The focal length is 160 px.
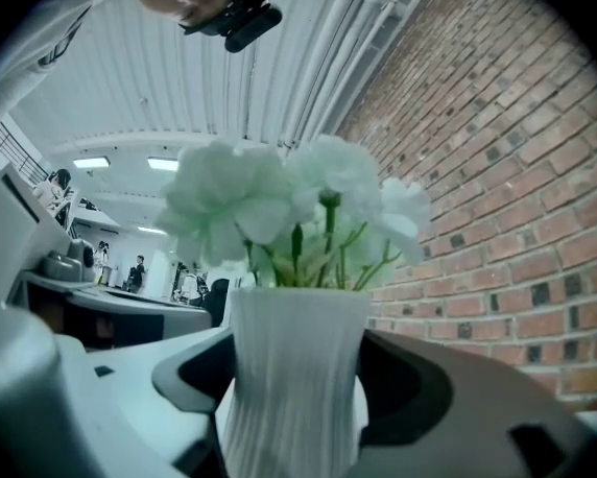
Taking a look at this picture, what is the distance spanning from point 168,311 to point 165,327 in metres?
0.010

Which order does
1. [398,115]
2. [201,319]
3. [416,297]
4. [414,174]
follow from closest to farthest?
[201,319] → [416,297] → [414,174] → [398,115]

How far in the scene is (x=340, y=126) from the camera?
4.342 feet

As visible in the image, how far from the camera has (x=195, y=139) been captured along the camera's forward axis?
1.700 m

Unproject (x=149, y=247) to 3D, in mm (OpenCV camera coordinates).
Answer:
(-4908, 224, 4030)

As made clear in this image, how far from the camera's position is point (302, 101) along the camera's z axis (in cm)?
114.6

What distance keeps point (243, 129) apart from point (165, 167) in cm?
130.2

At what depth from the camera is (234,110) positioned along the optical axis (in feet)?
5.025

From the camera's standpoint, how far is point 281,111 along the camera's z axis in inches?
62.09

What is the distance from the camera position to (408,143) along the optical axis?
1.759 feet

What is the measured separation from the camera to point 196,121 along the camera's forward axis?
160.9cm

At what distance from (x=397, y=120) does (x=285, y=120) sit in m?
1.524

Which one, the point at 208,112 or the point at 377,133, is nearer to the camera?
the point at 377,133

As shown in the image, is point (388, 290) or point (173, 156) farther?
point (173, 156)

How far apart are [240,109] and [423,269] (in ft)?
7.397

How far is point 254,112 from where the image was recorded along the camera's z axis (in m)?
1.591

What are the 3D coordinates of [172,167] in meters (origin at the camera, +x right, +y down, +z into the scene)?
(-1.818, -1.070, 1.834)

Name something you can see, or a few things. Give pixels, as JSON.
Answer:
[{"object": "white vase", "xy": [295, 388]}]
